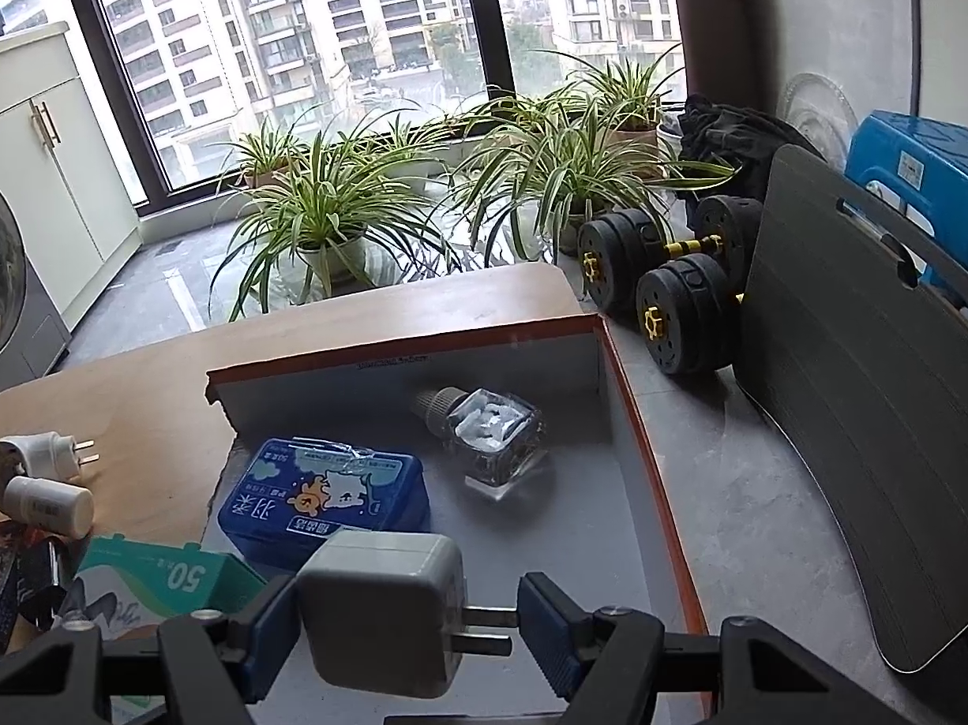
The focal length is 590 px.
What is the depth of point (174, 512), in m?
0.324
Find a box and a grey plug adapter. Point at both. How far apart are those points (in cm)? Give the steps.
Box: pixel (303, 489), depth ≈ 26.3 cm
Grey plug adapter: pixel (386, 617), depth ≈ 12.6 cm
Difference in the image plane ≈ 4.6 cm
Depth difference = 26.3 - 12.6 = 13.7 cm
Distance = √(difference in the image plane² + depth difference²) = √(4.6² + 13.7²) = 14.5 cm
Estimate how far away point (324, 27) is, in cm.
142.3
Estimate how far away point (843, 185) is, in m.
0.471
